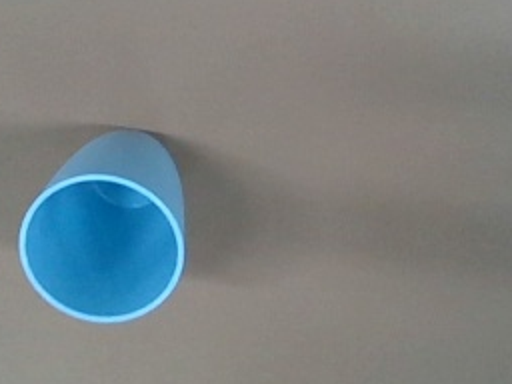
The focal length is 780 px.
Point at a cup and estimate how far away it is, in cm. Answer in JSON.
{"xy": [103, 233], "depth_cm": 44.7}
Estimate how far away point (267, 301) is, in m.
0.487
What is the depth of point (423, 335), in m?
0.486
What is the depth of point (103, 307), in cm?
39.2
